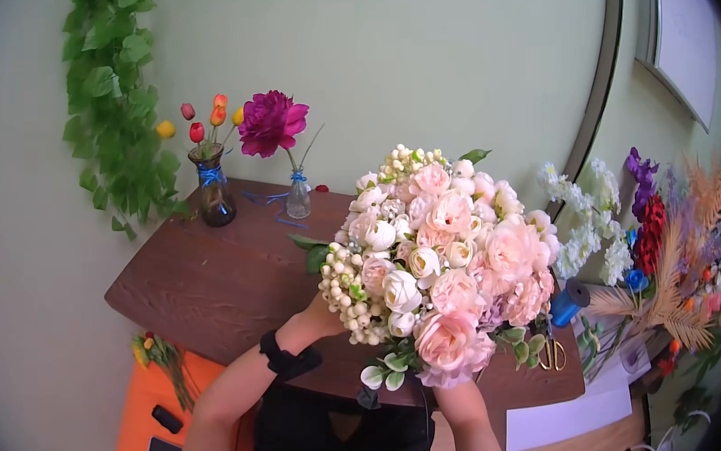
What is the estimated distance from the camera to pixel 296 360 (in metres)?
0.329

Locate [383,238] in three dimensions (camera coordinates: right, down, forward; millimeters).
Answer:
(20, 11, 233)

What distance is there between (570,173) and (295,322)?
33.85 inches

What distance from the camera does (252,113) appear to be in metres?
0.496

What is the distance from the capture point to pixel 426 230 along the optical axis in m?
0.232

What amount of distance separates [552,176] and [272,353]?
0.745 metres

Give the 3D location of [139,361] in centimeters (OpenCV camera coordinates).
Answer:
(-69.8, 45.0, 59.0)

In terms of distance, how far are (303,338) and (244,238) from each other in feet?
1.487

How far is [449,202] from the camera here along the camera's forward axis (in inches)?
8.99

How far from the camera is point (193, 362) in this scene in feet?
2.219

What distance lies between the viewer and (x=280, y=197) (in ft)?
2.643

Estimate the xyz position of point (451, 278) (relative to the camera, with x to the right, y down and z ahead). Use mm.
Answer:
(70, 41, 201)

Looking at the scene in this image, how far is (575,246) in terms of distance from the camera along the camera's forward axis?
60.8cm

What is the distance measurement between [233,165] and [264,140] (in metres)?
0.463

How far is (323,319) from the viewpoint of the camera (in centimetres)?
34.0

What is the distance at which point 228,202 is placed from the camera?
0.704 m
